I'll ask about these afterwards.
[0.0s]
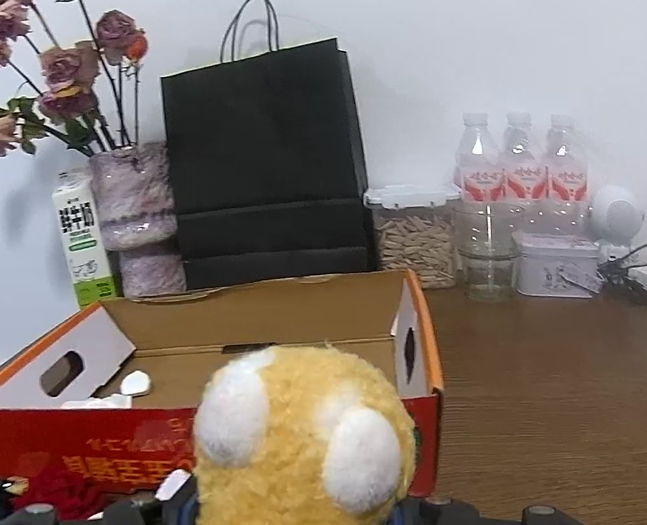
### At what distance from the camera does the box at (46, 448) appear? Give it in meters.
Approx. 0.262 m.

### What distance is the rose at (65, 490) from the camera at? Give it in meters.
Approx. 0.236 m.

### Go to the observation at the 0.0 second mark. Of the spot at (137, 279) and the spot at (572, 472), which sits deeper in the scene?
The spot at (137, 279).

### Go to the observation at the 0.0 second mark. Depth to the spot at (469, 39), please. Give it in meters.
Approx. 0.611 m.

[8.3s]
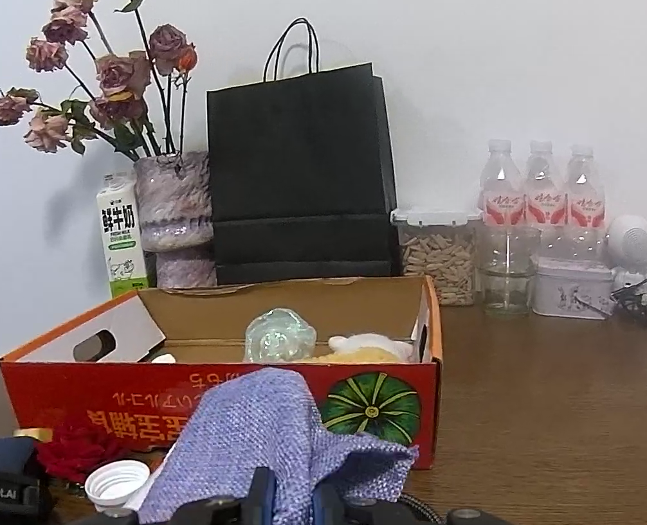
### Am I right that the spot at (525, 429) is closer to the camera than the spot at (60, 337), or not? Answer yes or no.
Yes.

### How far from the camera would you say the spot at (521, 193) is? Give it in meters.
Approx. 0.636 m.

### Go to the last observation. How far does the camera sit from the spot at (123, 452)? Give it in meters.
Approx. 0.291 m.

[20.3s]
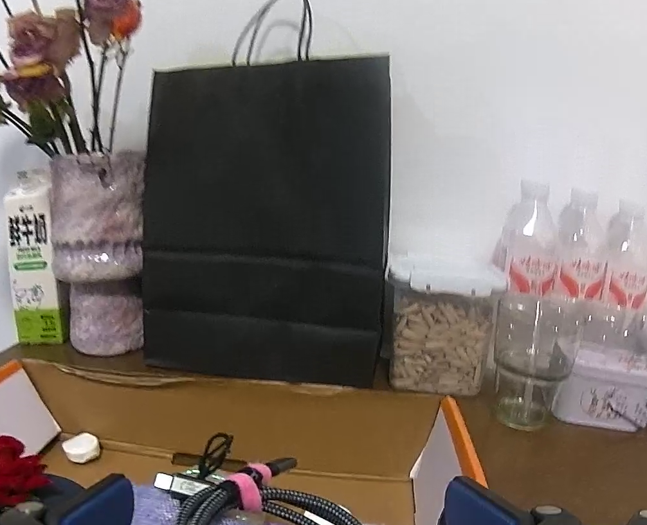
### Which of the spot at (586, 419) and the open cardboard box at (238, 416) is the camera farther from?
The spot at (586, 419).

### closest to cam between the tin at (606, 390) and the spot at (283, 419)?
The spot at (283, 419).

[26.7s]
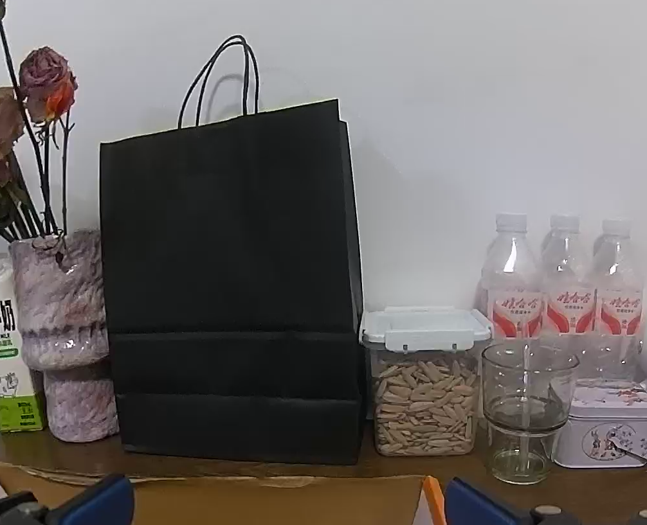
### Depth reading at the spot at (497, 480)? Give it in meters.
Approx. 0.366 m.

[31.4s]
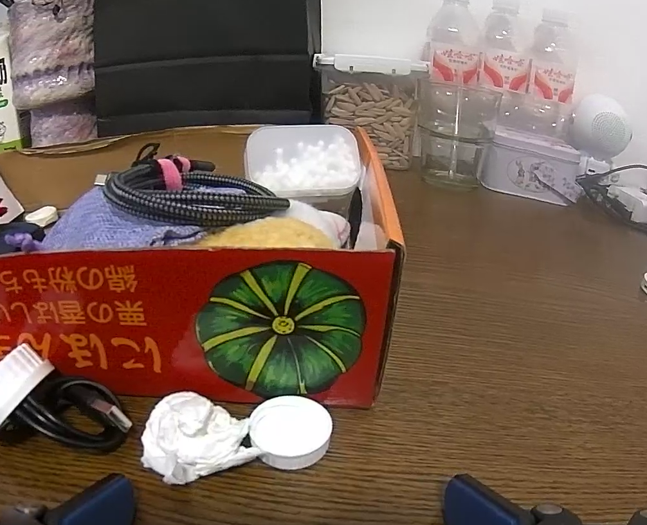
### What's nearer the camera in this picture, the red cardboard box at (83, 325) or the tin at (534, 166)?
The red cardboard box.

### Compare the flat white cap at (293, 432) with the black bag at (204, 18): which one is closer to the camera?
The flat white cap.

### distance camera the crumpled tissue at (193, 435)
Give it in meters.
Approx. 0.146 m.

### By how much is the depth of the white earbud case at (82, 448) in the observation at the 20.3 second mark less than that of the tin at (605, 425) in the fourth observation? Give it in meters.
0.059 m.

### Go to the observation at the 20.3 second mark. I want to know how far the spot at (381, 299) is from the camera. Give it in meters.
Approx. 0.449 m.

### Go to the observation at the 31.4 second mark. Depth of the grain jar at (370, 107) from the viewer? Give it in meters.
Approx. 0.496 m.

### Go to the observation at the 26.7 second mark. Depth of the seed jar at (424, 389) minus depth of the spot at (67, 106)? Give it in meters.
Approx. 0.076 m.

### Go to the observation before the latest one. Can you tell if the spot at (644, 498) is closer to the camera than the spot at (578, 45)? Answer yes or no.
Yes.

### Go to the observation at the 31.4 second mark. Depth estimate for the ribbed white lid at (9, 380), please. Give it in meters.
Approx. 0.143 m.

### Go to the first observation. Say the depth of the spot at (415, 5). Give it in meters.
Approx. 0.612 m.

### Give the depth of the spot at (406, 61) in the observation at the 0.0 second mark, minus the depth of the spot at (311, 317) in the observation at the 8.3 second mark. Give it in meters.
0.140 m.

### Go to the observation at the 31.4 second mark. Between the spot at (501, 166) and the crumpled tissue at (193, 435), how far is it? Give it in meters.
Approx. 0.438 m.

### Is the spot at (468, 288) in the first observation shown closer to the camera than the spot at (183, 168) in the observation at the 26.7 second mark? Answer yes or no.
No.

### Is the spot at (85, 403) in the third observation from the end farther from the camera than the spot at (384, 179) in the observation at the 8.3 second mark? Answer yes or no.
No.

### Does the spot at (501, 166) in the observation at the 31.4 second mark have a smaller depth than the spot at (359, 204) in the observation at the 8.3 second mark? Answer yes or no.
Yes.

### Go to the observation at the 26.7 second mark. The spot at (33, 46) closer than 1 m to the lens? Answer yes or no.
Yes.

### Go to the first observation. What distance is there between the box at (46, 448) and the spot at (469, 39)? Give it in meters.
Approx. 0.688 m.

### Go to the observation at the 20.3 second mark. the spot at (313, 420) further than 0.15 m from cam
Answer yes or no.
Yes.

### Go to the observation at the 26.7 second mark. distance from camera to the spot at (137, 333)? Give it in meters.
Approx. 0.451 m.

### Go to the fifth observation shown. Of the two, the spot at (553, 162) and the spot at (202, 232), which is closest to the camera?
The spot at (202, 232).

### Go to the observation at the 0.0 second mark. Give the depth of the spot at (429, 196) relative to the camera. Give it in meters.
Approx. 0.573 m.

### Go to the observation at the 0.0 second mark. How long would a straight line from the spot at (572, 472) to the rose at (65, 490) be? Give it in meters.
Approx. 0.317 m.

